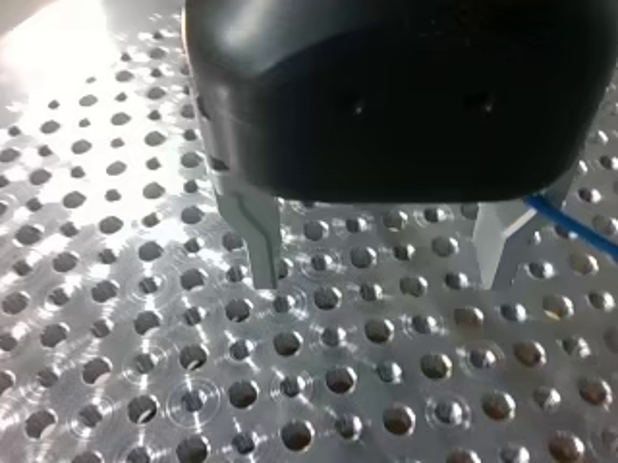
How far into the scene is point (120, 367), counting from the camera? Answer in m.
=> That's 0.178 meters.
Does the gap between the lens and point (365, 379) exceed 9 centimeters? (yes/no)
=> yes
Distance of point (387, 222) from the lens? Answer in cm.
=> Estimated at 20.7 centimeters.
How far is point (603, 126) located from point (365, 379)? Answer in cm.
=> Best guess: 14.4 centimeters.
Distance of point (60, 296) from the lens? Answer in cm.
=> It's roughly 19.6 centimeters from the lens.
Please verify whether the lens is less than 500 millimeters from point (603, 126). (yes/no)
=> yes
